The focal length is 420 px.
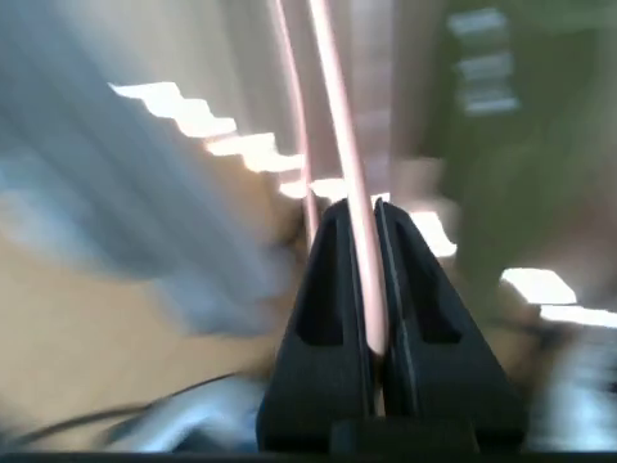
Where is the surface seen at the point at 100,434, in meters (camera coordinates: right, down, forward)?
(-0.517, 0.507, 1.072)

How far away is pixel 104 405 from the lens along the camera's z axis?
1119 millimetres

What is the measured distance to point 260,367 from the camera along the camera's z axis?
3.615 ft

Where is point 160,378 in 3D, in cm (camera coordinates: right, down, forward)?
(-39.0, 39.1, 113.2)

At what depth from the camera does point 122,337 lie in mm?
1203

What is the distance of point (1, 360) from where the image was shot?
122.9 centimetres

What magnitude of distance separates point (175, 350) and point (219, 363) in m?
0.133

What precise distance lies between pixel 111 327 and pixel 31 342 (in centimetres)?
23.6

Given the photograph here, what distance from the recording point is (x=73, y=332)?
1.234 meters

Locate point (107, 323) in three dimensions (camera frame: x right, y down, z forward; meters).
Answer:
(-0.572, 0.263, 1.230)

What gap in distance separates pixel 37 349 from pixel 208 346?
19.91 inches

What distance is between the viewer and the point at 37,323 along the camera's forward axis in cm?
126.4

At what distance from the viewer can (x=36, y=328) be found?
125.9cm

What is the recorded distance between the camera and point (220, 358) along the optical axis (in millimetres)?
1130

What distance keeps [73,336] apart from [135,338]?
190 millimetres

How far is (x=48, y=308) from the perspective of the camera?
1284mm

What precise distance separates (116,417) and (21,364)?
0.349 m
